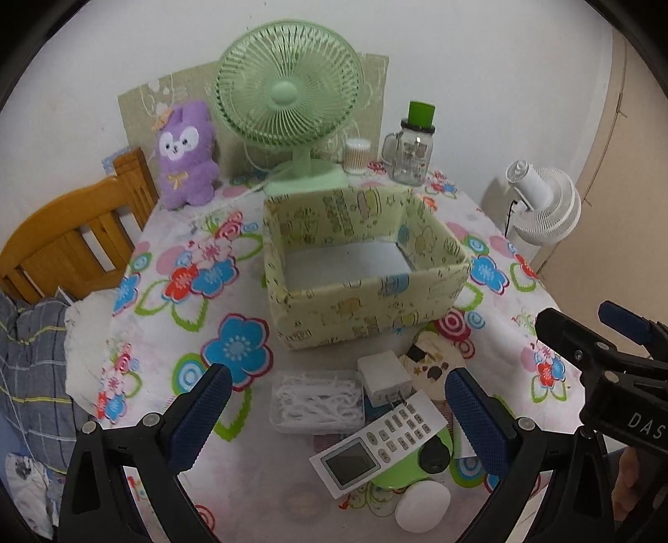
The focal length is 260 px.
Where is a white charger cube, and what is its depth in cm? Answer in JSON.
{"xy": [384, 376], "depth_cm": 23.3}
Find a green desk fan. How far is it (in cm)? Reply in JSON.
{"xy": [287, 96], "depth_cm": 26.4}
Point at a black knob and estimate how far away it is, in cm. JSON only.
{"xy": [430, 457], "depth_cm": 19.7}
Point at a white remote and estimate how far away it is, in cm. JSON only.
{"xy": [378, 445], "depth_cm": 19.3}
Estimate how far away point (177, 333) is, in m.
0.280
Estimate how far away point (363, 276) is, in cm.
34.1
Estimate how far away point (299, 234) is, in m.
0.333
